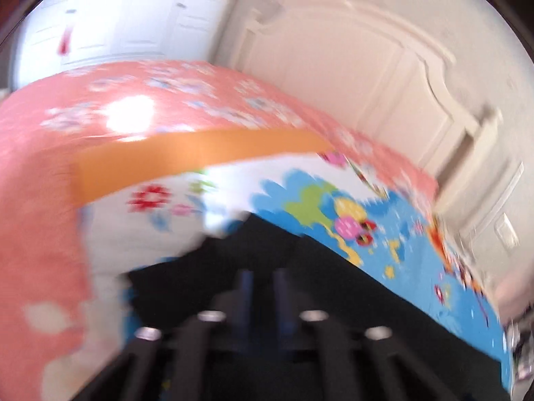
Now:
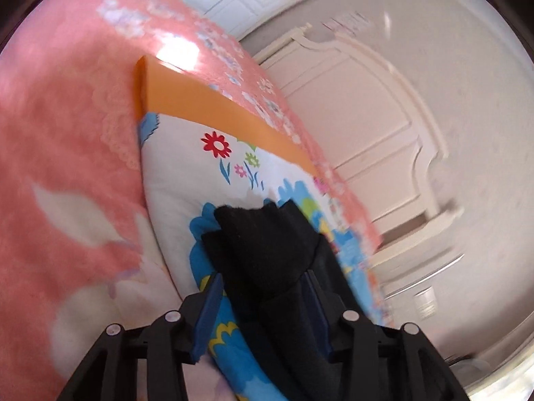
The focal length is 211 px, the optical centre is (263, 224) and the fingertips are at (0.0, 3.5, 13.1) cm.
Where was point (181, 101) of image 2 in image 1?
[113, 175]
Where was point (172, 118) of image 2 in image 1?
[103, 200]
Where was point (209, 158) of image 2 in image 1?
[142, 218]
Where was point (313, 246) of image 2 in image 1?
[280, 256]
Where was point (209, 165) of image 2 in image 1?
[142, 225]
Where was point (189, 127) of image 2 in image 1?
[120, 198]
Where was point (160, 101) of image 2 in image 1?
[93, 188]
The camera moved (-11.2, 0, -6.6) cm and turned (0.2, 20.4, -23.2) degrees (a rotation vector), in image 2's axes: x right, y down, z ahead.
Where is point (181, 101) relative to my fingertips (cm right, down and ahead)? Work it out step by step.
Same point in image 1: (113, 175)
Lens distortion: too large to triangulate
Depth by eye ≈ 20.0 cm
Right of the camera ≈ -9.6 cm
Down from the camera ≈ -14.2 cm
From the fingertips = (right, down, depth) - fingertips = (-9.6, -14.2, 20.0) - (0.0, 3.5, 13.1) = (-9.6, -17.7, 6.9) cm
Between the fingers? no
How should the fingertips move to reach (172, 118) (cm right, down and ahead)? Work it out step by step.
Same point in image 1: (103, 200)
Lens distortion: too large to triangulate
Depth by eye ≈ 17.6 cm
Right of the camera ≈ -9.0 cm
Down from the camera ≈ -10.5 cm
From the fingertips = (right, down, depth) - fingertips = (-9.0, -10.5, 17.6) - (0.0, 3.5, 13.1) = (-9.0, -14.0, 4.5) cm
Between the fingers? no
